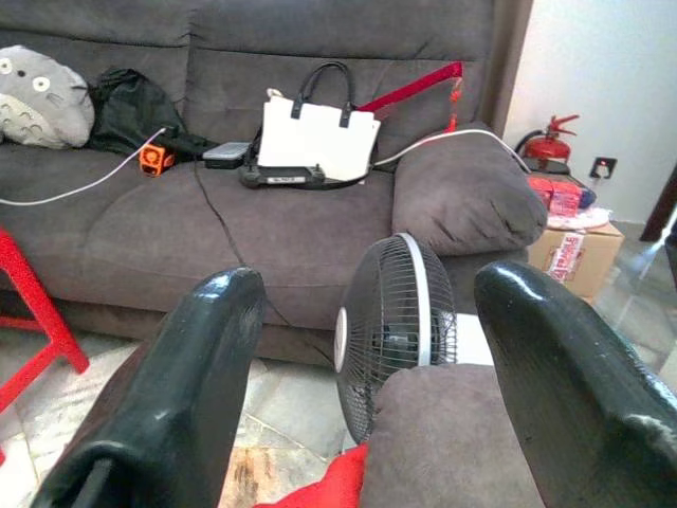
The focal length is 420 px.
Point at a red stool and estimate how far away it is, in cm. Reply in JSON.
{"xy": [48, 322], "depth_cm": 96.3}
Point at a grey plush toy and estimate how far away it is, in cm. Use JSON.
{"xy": [46, 105], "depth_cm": 109.3}
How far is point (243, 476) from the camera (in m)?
0.859
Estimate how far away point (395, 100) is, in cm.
107.0
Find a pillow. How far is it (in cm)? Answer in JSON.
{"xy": [445, 450], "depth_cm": 32.9}
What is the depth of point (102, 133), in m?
1.178
